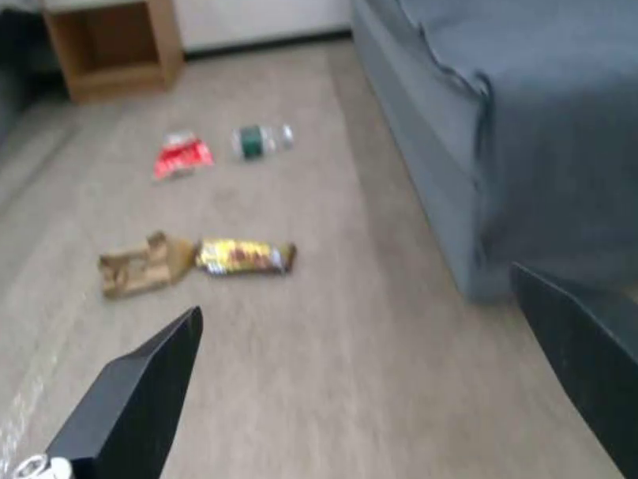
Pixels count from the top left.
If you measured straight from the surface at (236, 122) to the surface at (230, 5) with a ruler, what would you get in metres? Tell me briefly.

About 0.71 m.

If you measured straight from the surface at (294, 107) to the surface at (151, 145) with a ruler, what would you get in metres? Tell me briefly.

About 0.47 m.

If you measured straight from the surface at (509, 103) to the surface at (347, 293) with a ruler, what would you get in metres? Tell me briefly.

About 0.37 m.

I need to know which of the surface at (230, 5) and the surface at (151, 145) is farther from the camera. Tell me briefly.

It's the surface at (230, 5).

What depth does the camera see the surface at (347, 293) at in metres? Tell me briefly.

It's about 0.71 m away.

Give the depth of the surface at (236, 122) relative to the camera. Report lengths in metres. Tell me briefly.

About 1.32 m from the camera.

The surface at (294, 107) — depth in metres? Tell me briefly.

Somewhere near 1.35 m.

